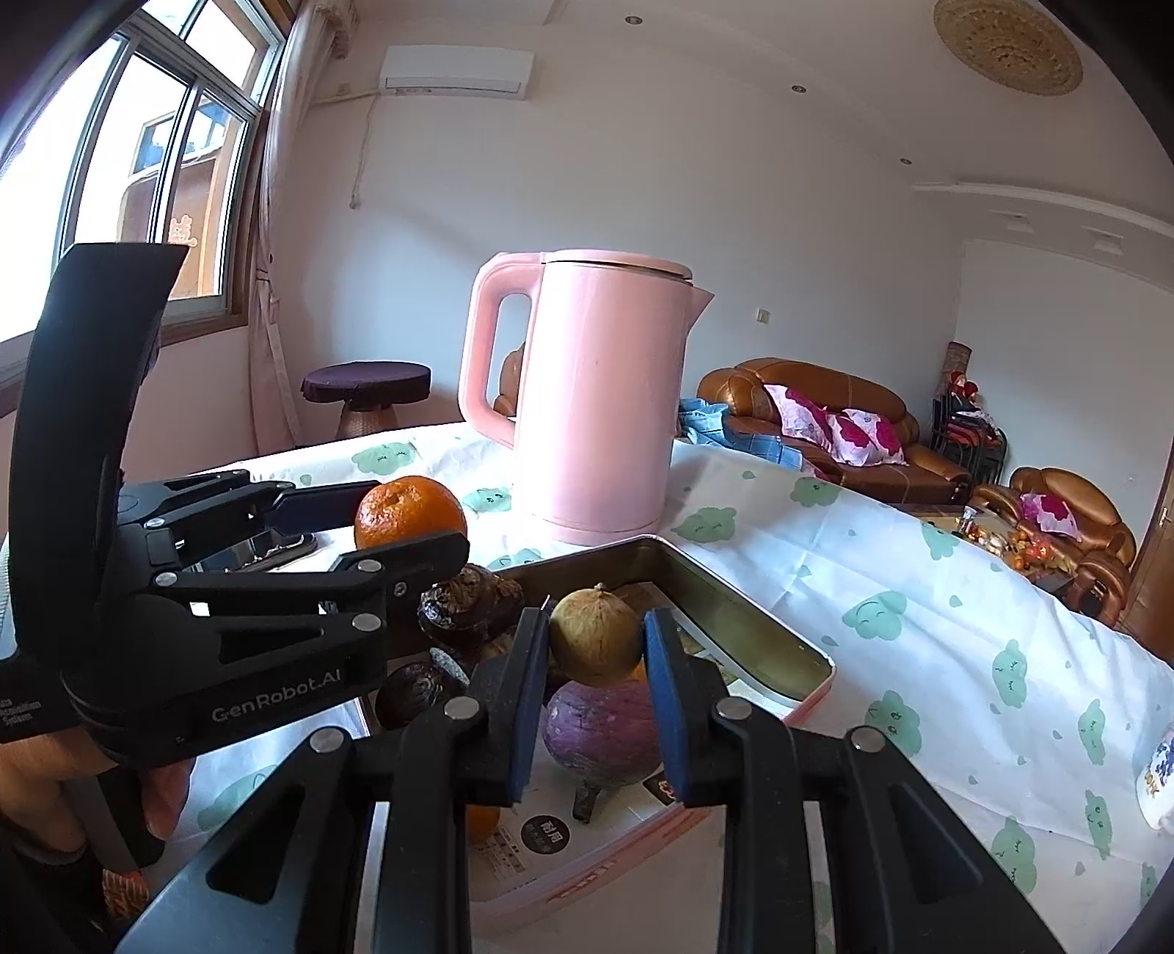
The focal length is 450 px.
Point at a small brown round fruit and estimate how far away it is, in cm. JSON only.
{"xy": [596, 641], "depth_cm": 11.2}
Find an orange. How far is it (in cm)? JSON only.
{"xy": [405, 508], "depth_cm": 15.6}
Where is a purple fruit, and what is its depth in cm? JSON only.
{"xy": [601, 733], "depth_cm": 14.8}
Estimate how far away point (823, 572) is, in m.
0.344
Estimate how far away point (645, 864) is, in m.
0.135
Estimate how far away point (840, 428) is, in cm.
235.8
